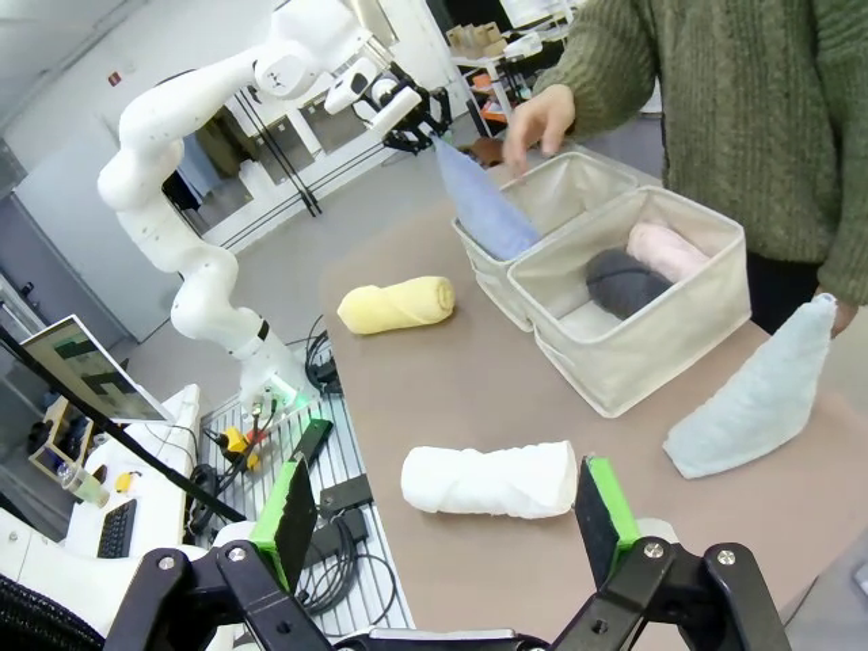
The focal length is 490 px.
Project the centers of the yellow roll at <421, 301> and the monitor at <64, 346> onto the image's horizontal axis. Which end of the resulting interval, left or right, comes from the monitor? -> left
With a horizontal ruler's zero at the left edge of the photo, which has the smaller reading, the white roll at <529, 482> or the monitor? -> the monitor
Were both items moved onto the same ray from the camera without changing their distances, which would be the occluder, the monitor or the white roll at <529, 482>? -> the white roll
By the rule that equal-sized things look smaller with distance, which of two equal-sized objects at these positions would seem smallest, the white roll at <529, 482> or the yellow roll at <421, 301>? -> the yellow roll
